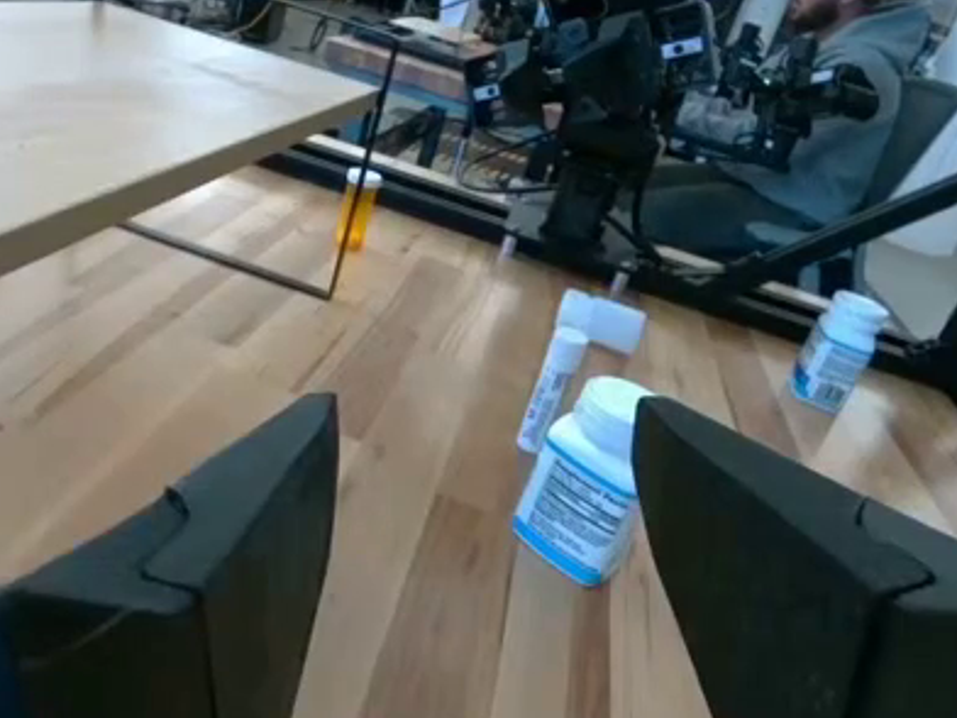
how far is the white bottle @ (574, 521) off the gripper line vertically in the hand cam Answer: Down 16 centimetres.
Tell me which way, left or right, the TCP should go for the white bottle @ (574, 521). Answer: Right.
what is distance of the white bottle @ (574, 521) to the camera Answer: 35 centimetres.
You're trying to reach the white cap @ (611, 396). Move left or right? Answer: Right.
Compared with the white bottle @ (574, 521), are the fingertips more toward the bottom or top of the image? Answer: Top.
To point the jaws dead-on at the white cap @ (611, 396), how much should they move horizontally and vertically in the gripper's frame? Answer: Right 7 centimetres, then down 10 centimetres.
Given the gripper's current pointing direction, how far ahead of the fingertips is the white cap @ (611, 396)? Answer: 21 centimetres.
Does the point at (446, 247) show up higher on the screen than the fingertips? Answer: Yes.
